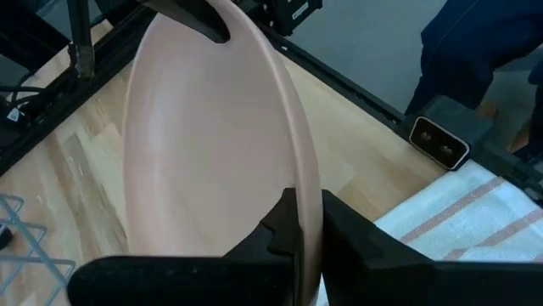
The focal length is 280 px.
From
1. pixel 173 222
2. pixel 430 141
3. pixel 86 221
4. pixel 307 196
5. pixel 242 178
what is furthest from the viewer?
pixel 86 221

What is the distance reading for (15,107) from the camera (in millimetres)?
431

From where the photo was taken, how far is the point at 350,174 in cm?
26.2

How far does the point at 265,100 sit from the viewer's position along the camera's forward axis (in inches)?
4.63

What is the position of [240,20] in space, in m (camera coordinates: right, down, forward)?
(-0.013, -0.054, 0.109)

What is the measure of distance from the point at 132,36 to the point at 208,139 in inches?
15.43

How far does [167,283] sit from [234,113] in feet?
0.366

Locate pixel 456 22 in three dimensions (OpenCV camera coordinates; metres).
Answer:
(0.345, -0.251, 0.511)

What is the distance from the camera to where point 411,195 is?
0.239 m

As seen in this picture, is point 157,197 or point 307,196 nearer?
point 307,196

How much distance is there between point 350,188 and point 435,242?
0.261 feet

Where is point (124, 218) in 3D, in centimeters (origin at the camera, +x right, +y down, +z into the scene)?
(-17.9, 7.4, 32.6)

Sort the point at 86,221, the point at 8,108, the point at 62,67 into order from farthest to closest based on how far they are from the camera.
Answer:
the point at 62,67 → the point at 8,108 → the point at 86,221

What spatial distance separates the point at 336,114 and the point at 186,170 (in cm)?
17.7

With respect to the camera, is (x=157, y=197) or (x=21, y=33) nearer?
(x=157, y=197)

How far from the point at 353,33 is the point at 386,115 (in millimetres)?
1097

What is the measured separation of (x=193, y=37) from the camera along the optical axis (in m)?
0.147

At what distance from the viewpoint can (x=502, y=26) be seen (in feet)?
1.600

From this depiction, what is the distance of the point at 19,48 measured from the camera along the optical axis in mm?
673

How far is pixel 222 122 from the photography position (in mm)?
149

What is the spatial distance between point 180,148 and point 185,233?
5.5cm

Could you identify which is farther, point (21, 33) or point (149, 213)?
point (21, 33)

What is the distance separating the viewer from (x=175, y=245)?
181 mm
